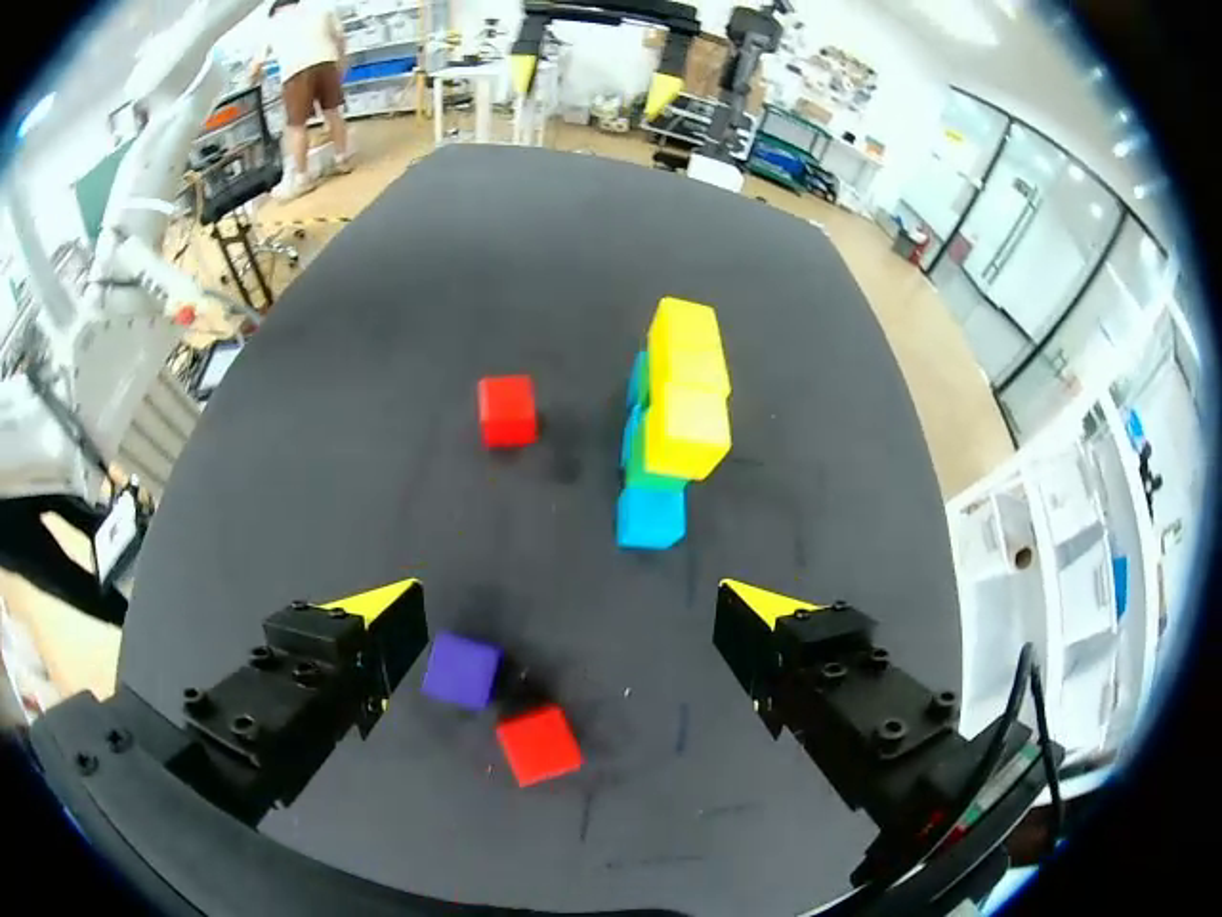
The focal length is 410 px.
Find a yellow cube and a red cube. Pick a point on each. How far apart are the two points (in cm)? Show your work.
Yellow cube: at (690, 419), depth ≈ 16.6 cm
Red cube: at (506, 396), depth ≈ 23.1 cm
Offset across the image ≈ 9.1 cm
Depth offset = 23.1 − 16.6 = 6.5 cm
Distance = √(offset across the image² + depth offset²) = √(9.1² + 6.5²) = 11.2 cm
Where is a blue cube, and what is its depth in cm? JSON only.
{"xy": [652, 516], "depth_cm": 20.6}
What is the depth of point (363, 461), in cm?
22.6
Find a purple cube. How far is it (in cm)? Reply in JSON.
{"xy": [461, 673], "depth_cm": 15.1}
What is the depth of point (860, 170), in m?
2.949
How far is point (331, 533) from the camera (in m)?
0.199
